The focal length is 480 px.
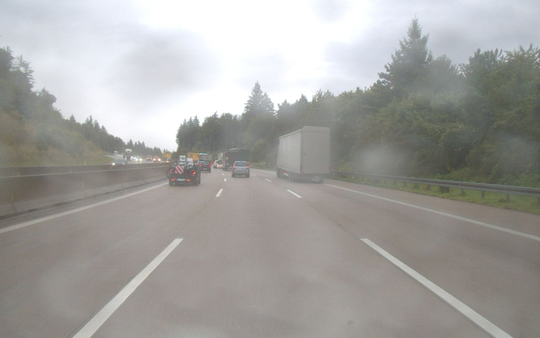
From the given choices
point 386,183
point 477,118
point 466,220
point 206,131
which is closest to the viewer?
point 466,220

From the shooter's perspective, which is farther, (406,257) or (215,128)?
(215,128)

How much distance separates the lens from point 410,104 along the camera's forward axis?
43396 millimetres

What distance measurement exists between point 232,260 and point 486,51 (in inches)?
2150

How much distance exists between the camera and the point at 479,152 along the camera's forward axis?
97.2ft

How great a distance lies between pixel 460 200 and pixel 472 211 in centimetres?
491

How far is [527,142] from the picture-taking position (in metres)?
25.7

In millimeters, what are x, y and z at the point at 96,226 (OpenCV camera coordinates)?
(-4228, 1331, 11806)

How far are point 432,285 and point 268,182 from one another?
99.6ft

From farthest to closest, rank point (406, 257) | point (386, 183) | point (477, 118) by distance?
1. point (386, 183)
2. point (477, 118)
3. point (406, 257)

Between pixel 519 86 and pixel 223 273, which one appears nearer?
pixel 223 273

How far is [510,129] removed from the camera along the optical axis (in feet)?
89.8

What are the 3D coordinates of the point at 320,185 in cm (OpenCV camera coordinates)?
(344, 111, 3322)

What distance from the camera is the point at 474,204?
18805 mm

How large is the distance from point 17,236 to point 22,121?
512cm

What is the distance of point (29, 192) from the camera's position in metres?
14.3

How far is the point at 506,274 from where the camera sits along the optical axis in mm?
6899

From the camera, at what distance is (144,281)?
6.42 m

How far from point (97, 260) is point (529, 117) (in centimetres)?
2301

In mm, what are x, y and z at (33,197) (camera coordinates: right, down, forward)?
(-6954, 812, 14290)

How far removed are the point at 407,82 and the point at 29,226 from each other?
54.8 meters

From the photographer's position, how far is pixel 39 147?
1428 centimetres

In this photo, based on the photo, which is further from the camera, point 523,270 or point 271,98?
point 271,98
